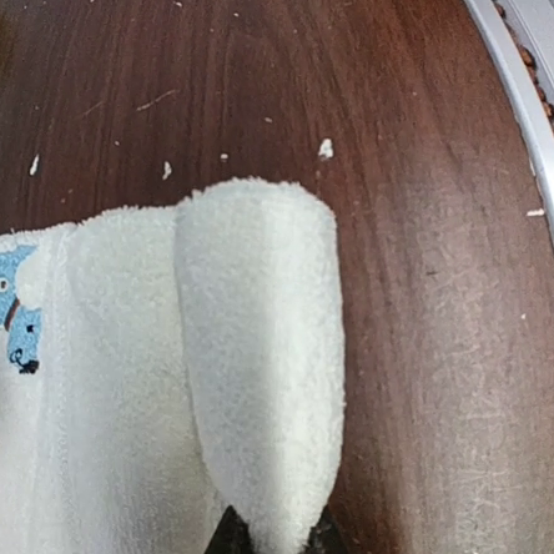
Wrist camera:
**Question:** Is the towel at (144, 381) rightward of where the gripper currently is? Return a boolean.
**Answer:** false

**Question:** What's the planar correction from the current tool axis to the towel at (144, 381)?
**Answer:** left 4 centimeters, up 2 centimeters

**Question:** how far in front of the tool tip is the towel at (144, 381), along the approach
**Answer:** 3 centimeters

